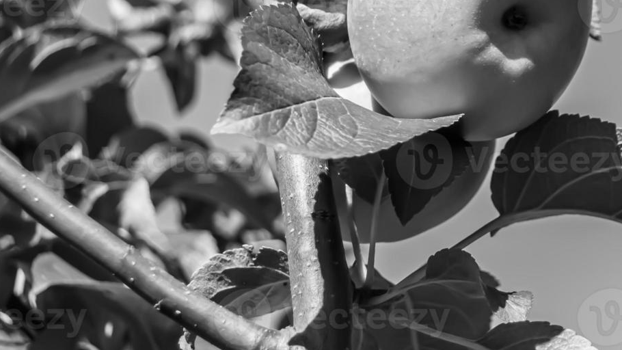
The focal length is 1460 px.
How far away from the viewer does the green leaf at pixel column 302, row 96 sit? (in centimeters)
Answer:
39 cm
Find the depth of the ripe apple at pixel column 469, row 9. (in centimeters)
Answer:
42 cm
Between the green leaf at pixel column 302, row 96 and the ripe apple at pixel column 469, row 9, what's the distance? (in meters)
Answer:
0.06 m
